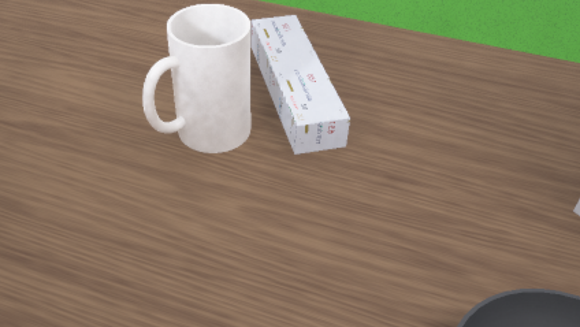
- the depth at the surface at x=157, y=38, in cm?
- 72.4 cm
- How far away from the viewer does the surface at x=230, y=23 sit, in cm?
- 56.3 cm
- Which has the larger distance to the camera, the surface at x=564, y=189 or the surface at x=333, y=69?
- the surface at x=333, y=69
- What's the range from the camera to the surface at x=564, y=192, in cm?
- 56.5 cm
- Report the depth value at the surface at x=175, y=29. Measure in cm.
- 54.7 cm
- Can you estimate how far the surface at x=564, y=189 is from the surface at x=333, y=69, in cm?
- 26.6 cm
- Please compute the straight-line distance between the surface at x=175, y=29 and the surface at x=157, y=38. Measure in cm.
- 18.6 cm
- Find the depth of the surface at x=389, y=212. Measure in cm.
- 53.7 cm
